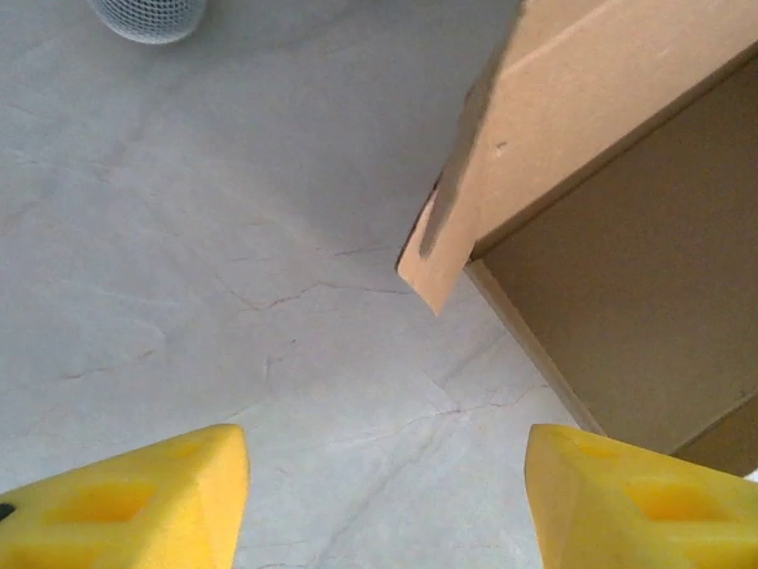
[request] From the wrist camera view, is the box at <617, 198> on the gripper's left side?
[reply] no
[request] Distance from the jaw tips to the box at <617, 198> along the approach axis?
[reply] 7.3 in
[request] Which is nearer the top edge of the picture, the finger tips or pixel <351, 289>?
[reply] pixel <351, 289>
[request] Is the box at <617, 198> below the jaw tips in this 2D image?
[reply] no
